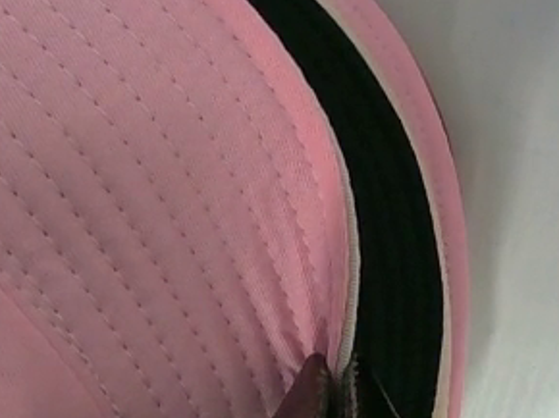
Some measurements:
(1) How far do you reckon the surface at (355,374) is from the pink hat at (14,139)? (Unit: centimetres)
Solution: 7.0 cm
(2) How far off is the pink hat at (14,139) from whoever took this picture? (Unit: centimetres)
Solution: 13.3 cm
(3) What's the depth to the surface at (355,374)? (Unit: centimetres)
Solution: 12.8 cm
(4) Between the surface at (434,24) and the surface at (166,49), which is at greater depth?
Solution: the surface at (434,24)
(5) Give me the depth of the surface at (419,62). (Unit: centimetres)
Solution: 22.5 cm
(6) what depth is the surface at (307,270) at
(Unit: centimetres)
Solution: 13.8 cm
